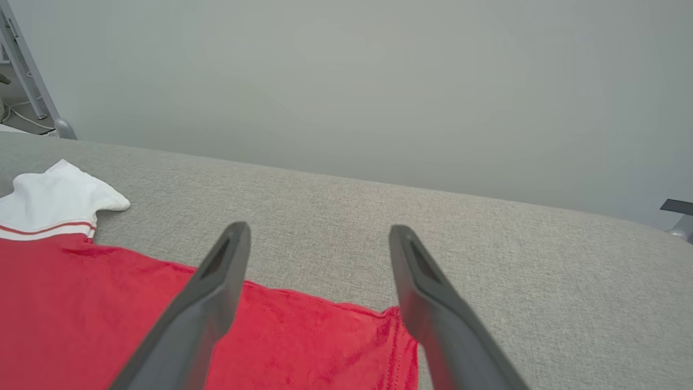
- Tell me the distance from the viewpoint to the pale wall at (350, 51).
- Close to 20.3 inches.
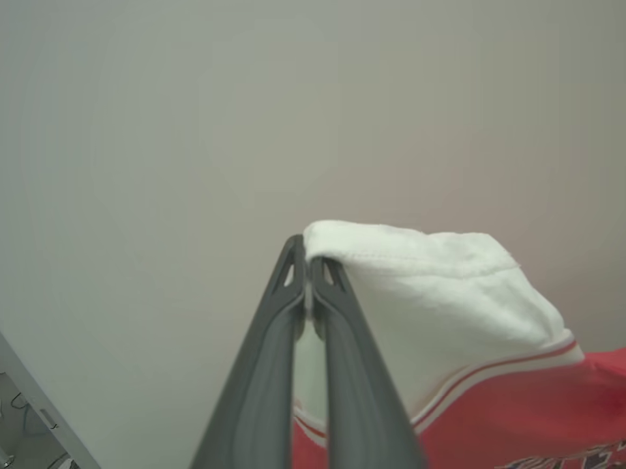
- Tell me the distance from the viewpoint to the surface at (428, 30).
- Close to 12.8 inches.
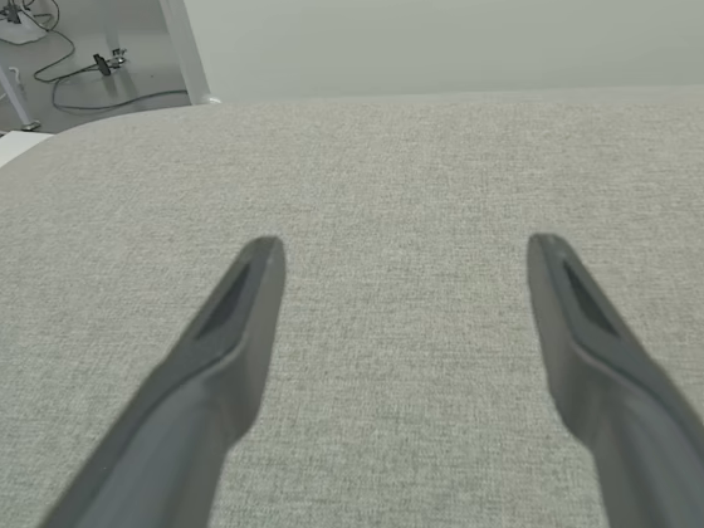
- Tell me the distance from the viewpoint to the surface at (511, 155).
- Close to 12.9 inches.
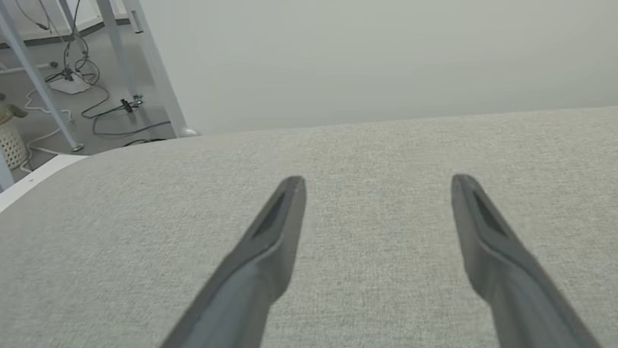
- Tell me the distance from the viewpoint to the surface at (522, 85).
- Close to 22.2 inches.
